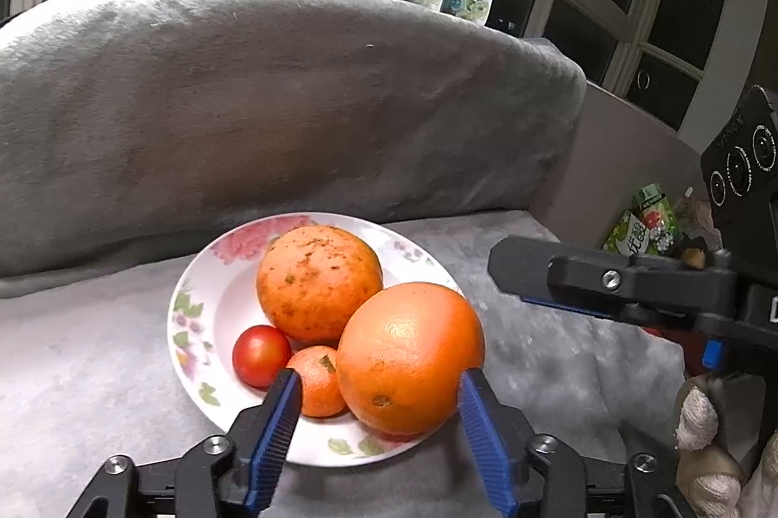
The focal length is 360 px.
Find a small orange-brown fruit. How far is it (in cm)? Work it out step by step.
Position in the image: (315, 363)
Edge pixels: (309, 347), (322, 417)
Apparent size = √((322 - 309)² + (417 - 347)²) = 71 px
Actual size ≈ 3.5 cm
Depth = focal length · actual size / apparent size = 360 · 3.5 / 71 = 17.7 cm
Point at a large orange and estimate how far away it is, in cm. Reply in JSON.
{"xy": [408, 344], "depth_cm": 13.1}
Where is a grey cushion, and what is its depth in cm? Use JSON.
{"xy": [118, 114], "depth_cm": 14.6}
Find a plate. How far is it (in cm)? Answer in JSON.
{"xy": [214, 299], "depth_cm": 20.0}
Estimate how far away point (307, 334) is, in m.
0.180
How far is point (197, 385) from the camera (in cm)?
14.9
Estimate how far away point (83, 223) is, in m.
0.177
